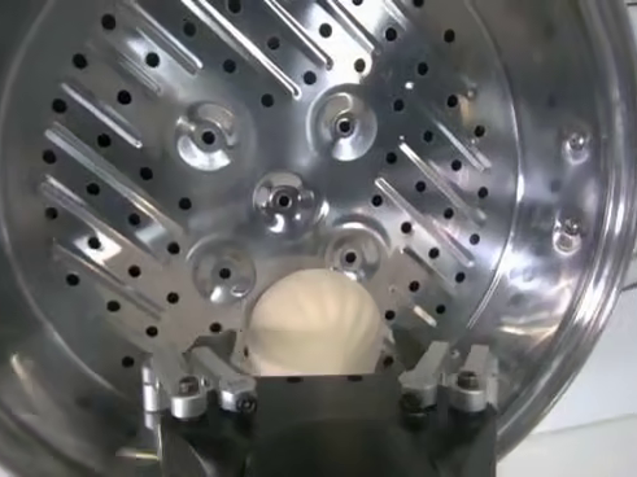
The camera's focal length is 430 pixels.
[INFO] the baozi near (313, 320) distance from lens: 8.9 in
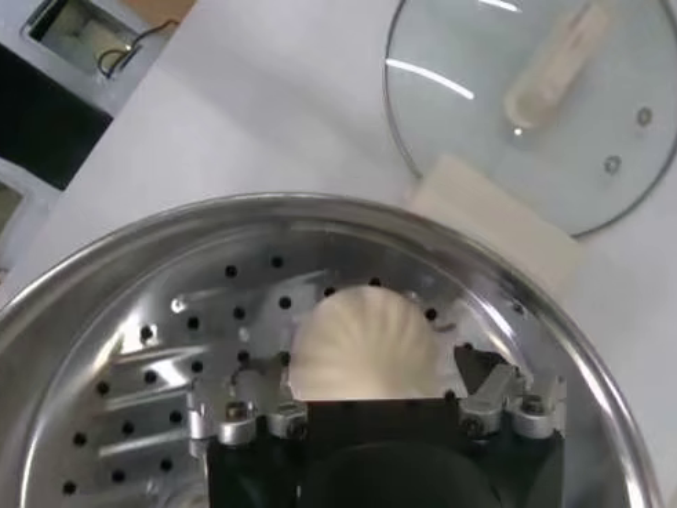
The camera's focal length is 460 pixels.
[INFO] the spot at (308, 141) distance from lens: 15.3 in
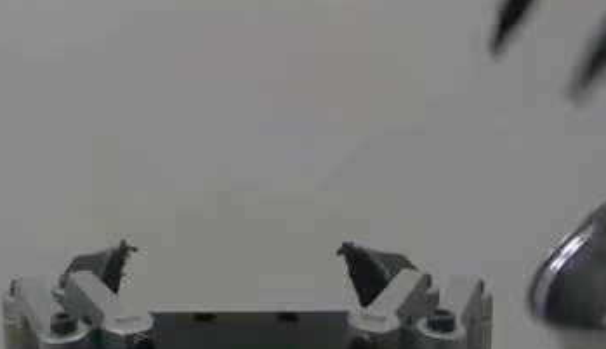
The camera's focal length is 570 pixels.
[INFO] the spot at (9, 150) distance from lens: 22.4 in
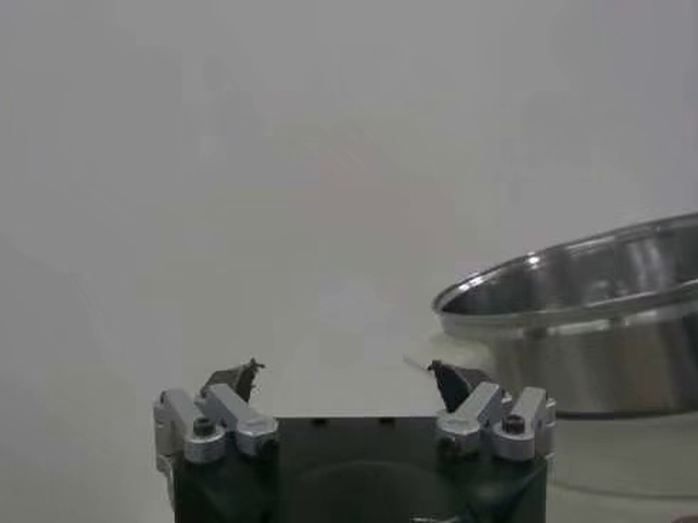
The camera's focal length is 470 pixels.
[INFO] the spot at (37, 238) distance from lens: 22.6 in
